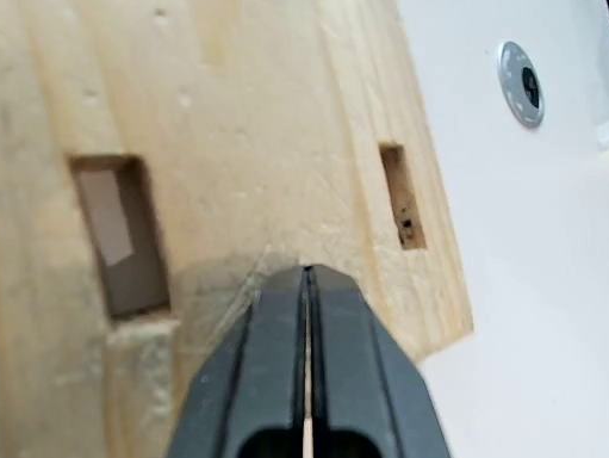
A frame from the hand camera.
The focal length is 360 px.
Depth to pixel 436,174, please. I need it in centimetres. 15.4 centimetres
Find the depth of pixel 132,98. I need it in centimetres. 8.8 centimetres
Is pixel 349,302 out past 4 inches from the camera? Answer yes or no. no
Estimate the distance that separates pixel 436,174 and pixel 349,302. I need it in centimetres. 9.5 centimetres
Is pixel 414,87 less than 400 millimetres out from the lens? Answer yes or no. yes
